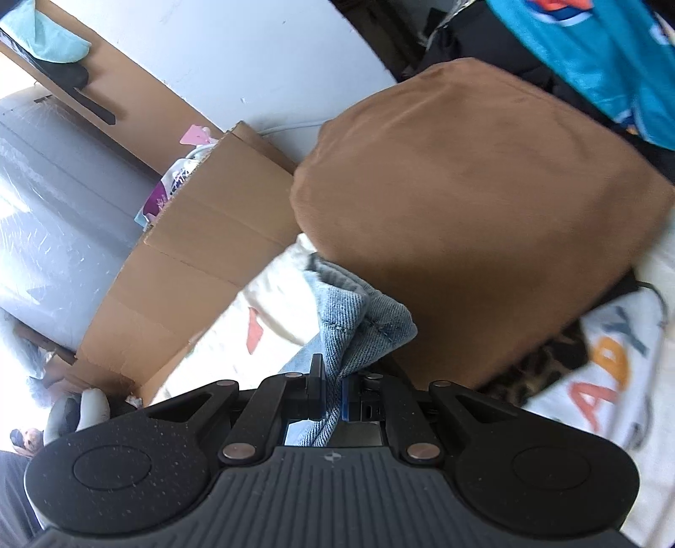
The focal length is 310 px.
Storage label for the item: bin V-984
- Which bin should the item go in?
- The item should go in bin V-984.
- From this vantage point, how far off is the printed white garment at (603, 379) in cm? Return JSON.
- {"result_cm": 15.1}
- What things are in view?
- In view are a black gripper, denim cloth, a brown fabric item, white printed fabric, a blue printed cloth and cardboard.
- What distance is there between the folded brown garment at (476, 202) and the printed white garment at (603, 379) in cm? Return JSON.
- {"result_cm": 15.1}
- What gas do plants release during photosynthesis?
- Plants release oxygen during photosynthesis.
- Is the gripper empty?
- No, it is holding something.
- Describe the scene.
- A black two-fingered gripper is pinching a piece of blue denim cloth. Around it are a brown fabric item, white fabric with colored prints, and a bright blue printed cloth. Cardboard and a large shiny grey surface are on the left side.
